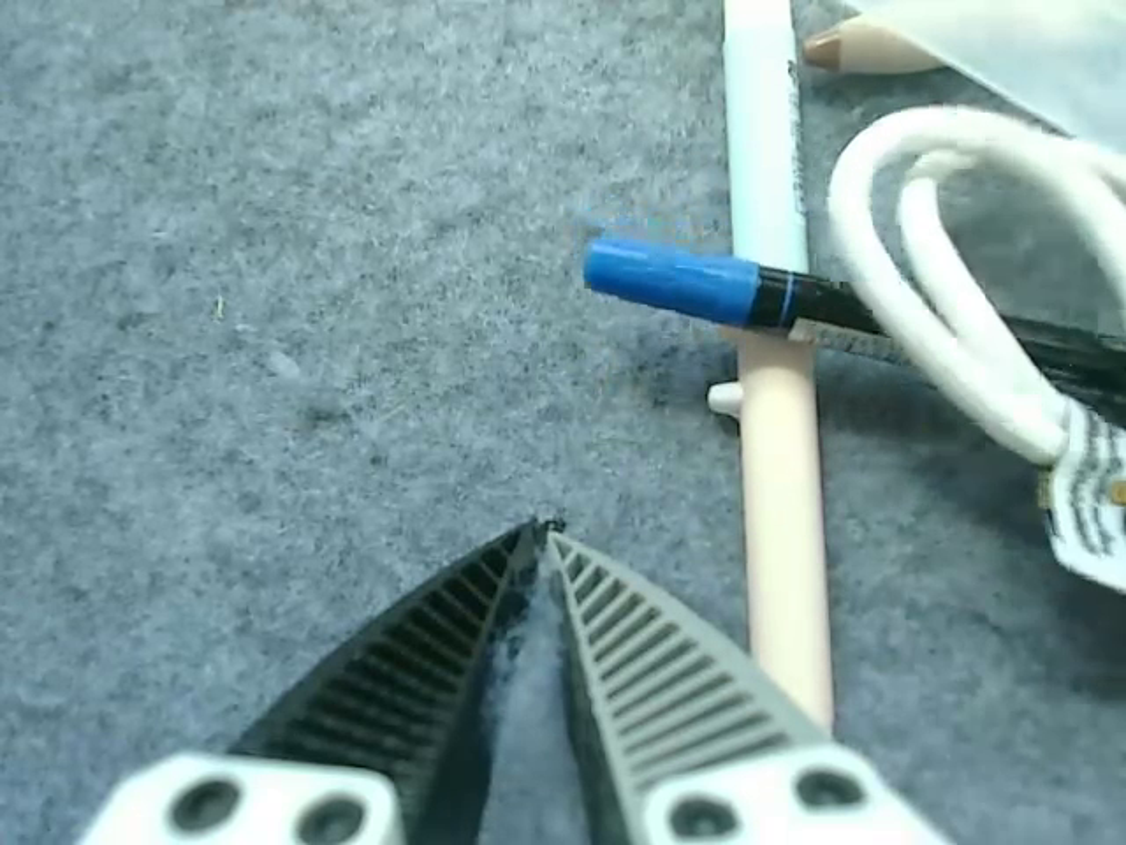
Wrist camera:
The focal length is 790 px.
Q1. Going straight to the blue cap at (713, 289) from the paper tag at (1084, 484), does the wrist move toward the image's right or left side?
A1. left

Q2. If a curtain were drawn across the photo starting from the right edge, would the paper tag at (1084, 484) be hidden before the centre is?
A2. yes

